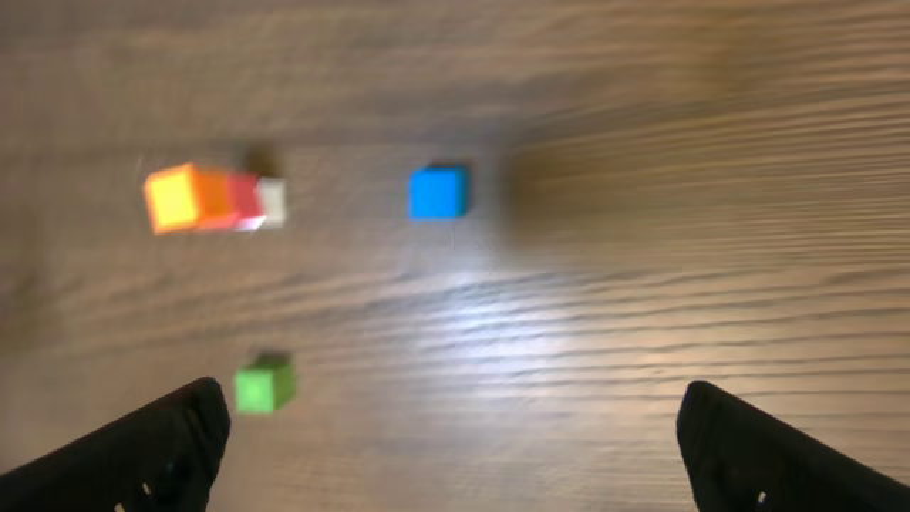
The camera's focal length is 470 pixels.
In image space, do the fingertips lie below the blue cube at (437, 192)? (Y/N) Y
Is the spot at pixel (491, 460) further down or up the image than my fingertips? down
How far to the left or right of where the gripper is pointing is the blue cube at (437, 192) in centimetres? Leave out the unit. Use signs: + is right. -1.2
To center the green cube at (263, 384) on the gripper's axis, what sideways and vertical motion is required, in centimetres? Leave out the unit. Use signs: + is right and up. [-12.0, -12.9]
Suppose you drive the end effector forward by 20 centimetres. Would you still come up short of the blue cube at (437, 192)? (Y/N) N
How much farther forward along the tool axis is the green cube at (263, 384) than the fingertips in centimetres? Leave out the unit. 14.1
